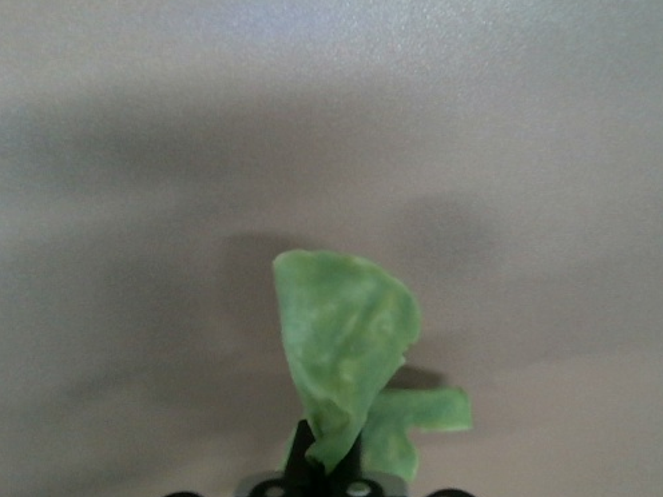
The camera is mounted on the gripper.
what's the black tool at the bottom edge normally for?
gripping and picking things up
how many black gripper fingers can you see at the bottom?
There are two black fingers.
What is the depth value of the surface at (x=199, y=267)?
17.6 centimetres
what is distance of the surface at (x=443, y=275) to the camera
17.9 centimetres
From this vantage point, how far off is the leaf at (x=349, y=336)?
13.8 centimetres
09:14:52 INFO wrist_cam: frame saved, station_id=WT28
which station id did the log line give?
WT28
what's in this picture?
A black gripper is holding a green, lettuce-like leaf in front of a plain greyish surface with soft shadows on it.
